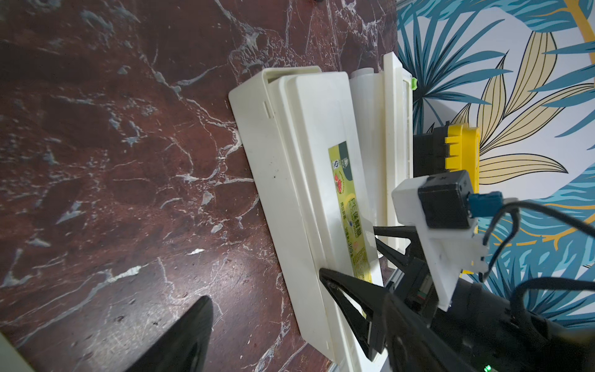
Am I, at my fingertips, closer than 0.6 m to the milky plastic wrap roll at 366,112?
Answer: yes
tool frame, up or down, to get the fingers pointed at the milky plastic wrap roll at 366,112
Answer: up
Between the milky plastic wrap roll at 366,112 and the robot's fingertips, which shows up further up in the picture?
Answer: the milky plastic wrap roll at 366,112
